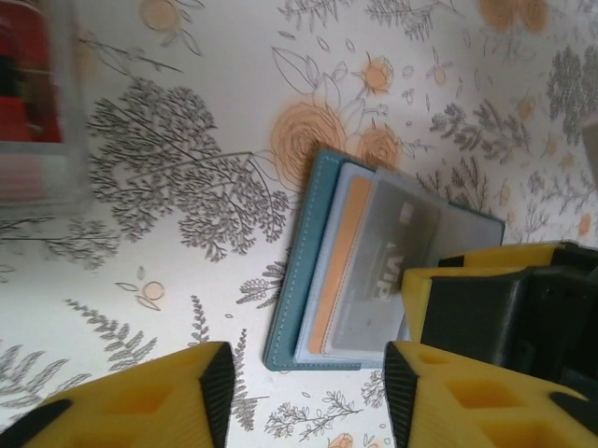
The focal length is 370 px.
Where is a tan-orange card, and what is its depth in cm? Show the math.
Position in the image: (358, 193)
Endpoints: (310, 352), (362, 178)
Span in pixels = √((362 − 310)² + (352 − 178)²) = 182 px
True span ≈ 8.5 cm
Distance = focal length × true span / span in pixels = 370 × 8.5 / 182 = 17.3 cm
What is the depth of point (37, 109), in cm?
9.1
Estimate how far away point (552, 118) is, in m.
0.274
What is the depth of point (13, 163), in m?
0.108
